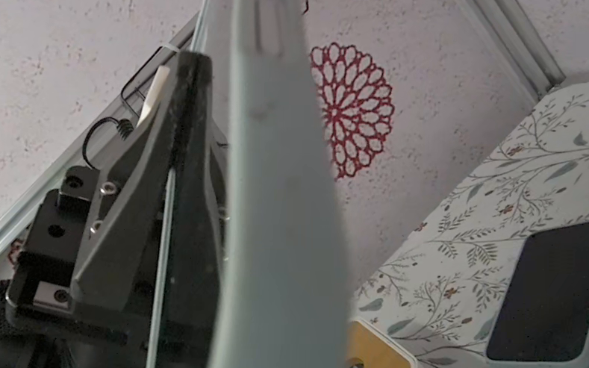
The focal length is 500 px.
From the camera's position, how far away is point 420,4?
77.6 centimetres

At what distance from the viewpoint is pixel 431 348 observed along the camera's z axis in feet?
1.738

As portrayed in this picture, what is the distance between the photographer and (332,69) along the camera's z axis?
28.96 inches

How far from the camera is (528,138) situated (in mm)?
712

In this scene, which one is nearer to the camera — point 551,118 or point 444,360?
point 444,360

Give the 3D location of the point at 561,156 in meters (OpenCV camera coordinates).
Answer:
(0.275, -0.023, 0.645)

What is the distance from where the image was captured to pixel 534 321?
1.545ft

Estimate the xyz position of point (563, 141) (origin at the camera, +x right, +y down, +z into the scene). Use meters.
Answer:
(0.284, -0.039, 0.665)

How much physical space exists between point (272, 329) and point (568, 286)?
0.483 m

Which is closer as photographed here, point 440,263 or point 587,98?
point 440,263

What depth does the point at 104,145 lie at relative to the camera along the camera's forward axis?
0.602m

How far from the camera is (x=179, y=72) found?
143mm

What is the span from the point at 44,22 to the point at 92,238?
532 mm

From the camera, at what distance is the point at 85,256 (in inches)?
6.21

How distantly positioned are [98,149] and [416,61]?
0.456 m

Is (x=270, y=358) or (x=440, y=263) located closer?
(x=270, y=358)

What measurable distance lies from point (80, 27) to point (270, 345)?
64.2cm

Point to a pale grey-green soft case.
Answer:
[272, 259]
